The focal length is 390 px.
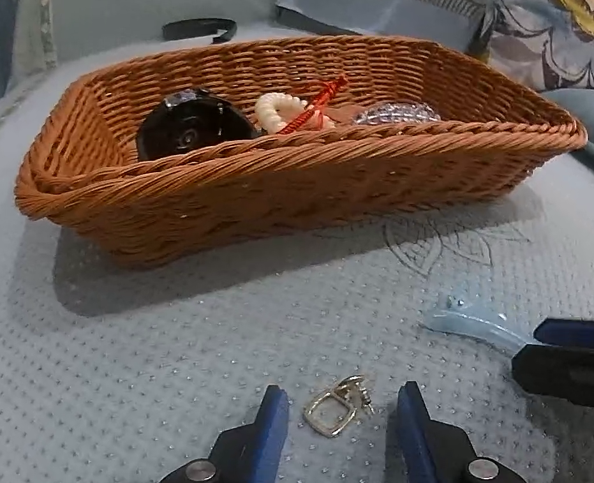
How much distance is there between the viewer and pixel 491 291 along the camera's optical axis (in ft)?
0.521

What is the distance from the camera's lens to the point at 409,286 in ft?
0.529

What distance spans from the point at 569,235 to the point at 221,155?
0.680 feet

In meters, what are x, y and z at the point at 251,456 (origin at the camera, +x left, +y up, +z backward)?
(0.011, -0.048, -0.078)

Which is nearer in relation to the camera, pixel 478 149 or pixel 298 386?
pixel 298 386

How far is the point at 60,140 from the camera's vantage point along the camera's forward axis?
0.157 meters

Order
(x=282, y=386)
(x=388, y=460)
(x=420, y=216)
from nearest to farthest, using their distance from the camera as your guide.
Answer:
(x=388, y=460) < (x=282, y=386) < (x=420, y=216)

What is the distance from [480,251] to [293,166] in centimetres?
11.0

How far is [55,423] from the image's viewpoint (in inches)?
4.41

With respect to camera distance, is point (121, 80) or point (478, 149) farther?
point (121, 80)

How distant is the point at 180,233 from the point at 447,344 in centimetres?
11.5

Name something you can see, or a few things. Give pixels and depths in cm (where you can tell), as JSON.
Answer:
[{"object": "small gold ring", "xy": [337, 412]}, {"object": "black band", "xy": [198, 29]}, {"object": "cream bead bracelet", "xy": [281, 111]}, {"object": "pale blue bed", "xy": [26, 388], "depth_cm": 12.2}, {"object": "brown wicker basket", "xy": [281, 197], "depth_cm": 15.8}, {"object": "red cord", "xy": [323, 98]}]

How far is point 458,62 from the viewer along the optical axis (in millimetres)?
270

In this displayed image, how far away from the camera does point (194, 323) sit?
147mm

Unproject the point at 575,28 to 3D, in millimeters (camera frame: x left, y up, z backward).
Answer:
(-303, 264, -319)

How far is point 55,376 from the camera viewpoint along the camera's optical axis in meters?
0.127

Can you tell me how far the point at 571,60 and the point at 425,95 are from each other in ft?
0.762

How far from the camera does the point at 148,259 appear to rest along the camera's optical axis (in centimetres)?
16.4
